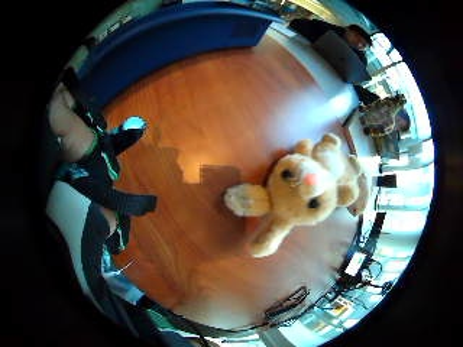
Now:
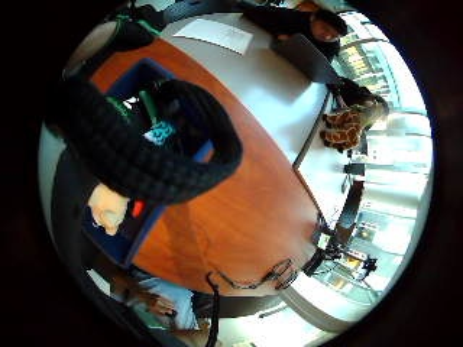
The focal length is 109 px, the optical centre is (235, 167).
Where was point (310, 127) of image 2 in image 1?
[349, 108]
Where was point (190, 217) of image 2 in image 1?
[200, 94]
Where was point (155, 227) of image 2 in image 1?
[137, 97]
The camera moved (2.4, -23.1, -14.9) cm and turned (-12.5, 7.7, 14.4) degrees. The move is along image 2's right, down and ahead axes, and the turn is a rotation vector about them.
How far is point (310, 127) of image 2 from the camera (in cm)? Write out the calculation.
Match in image 1: (349, 108)
Lens distortion: too large to triangulate
Depth by eye ≈ 39.7 cm
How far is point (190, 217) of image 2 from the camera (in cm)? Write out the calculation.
Match in image 1: (200, 94)
Lens distortion: too large to triangulate
Depth by eye ≈ 24.4 cm
